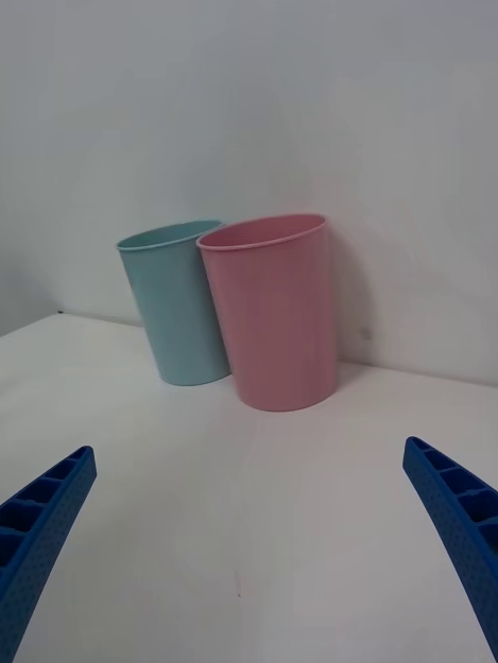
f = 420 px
Q1. Quick one: the pink bin at x=273, y=312 nearer the lens than the light blue bin at x=173, y=306? Answer yes or no.
A1. yes

Q2. Tell me the distance from the viewpoint to the spot at x=190, y=609. A rough figure will do.
A2. 32 centimeters

Q3. The spot at x=327, y=297 — depth? A rough figure will do.
A3. 52 centimeters

Q4. I need the actual distance from the spot at x=327, y=297 to the pink bin at x=273, y=312, not the on-screen one. A rough figure will do.
A4. 8 centimeters

